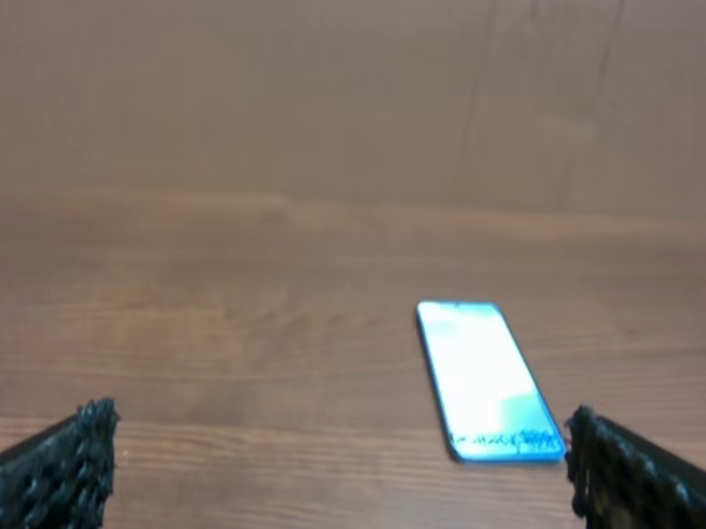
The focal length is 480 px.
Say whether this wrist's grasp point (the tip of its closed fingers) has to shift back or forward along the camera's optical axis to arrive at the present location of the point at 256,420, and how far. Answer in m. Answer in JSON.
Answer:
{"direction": "forward", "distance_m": 0.218}

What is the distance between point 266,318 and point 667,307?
38.3 centimetres

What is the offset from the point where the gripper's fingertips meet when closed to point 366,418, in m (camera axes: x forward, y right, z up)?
(0.228, 0.012, -0.070)

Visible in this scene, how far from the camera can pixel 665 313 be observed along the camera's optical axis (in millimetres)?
457

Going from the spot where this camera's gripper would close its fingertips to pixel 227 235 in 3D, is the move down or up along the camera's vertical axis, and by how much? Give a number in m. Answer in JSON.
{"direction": "up", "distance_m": 0.065}

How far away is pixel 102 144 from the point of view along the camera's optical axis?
1.932 feet

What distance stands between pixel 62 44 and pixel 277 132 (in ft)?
0.843

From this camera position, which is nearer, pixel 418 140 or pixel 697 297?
pixel 697 297

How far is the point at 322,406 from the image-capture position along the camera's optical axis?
1.078 ft

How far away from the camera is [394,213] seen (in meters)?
0.600

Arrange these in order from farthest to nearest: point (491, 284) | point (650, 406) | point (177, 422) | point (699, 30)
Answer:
point (699, 30)
point (491, 284)
point (650, 406)
point (177, 422)

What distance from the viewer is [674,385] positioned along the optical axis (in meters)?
0.372

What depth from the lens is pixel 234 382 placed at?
34.1 cm

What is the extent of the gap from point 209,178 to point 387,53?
0.268m

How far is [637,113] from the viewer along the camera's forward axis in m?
0.588

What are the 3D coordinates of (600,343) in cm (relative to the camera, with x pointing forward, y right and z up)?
(41.2, 21.3, -6.8)

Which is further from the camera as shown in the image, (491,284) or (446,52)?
(446,52)

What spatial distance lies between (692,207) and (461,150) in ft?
1.106

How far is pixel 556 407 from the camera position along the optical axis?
0.344m

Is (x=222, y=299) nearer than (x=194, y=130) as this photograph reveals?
Yes

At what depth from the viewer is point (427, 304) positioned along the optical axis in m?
0.424

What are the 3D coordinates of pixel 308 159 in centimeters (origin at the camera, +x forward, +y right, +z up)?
(60.5, -5.7, 13.3)

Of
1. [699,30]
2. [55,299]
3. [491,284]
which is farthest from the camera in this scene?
[699,30]

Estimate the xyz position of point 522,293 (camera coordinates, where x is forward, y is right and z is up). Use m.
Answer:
(0.468, 0.166, -0.028)

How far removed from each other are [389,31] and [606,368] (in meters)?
0.410

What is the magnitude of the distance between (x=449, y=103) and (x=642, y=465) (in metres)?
0.552

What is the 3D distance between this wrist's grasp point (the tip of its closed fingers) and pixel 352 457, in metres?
0.219
